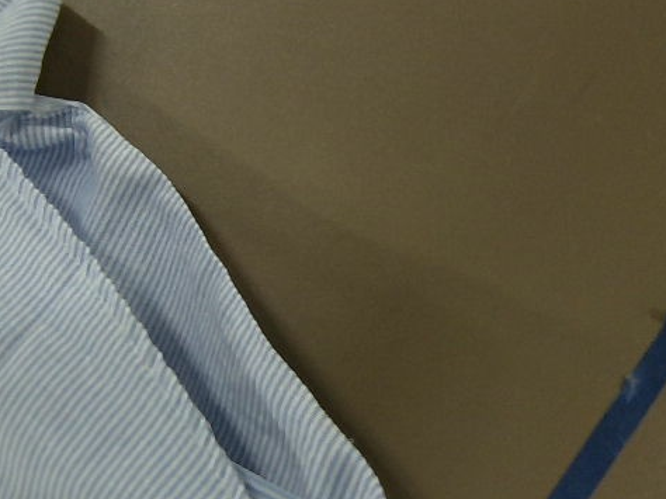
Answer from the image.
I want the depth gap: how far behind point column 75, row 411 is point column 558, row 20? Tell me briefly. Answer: Estimated 4.8 cm.
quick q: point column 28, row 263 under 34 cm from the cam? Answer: yes
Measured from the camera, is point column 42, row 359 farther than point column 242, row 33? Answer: no
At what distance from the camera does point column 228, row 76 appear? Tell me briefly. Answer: Depth: 22.7 cm.
